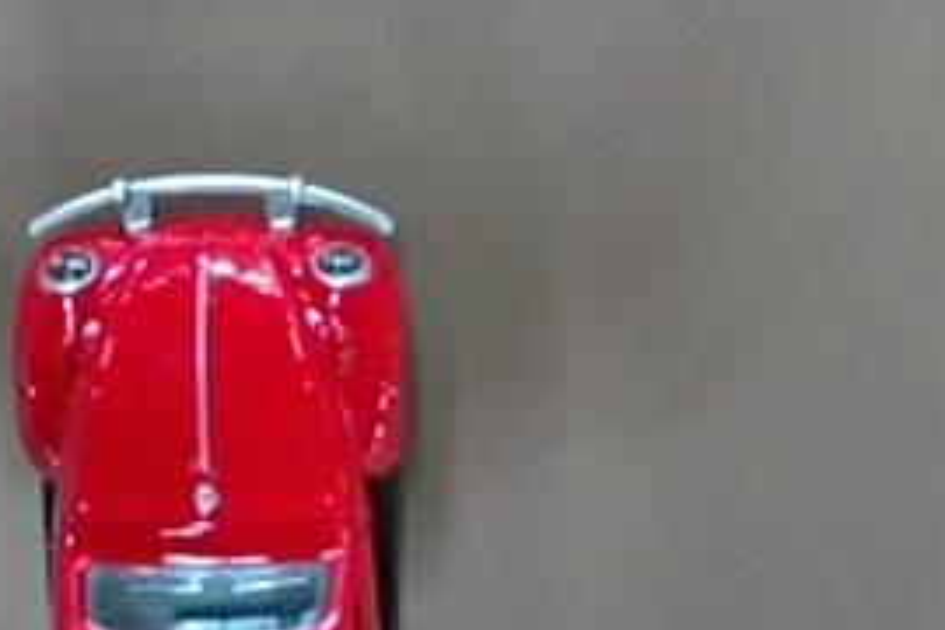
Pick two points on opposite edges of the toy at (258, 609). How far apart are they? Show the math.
True span ≈ 3.5 cm
Endpoints: (55, 614), (384, 607)
Apparent span = sqrt((384 - 55)^2 + (614 - 607)^2) = 329 px
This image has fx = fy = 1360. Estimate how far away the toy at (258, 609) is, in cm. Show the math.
Distance = focal length * true span / apparent span = 1360 * 3.5 / 329 = 14.5 cm
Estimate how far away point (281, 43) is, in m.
0.165
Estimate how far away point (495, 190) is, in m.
0.168
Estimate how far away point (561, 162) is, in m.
0.167
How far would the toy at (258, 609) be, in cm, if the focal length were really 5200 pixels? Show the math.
Distance = focal length * true span / apparent span = 5200 * 3.5 / 329 = 55.3 cm
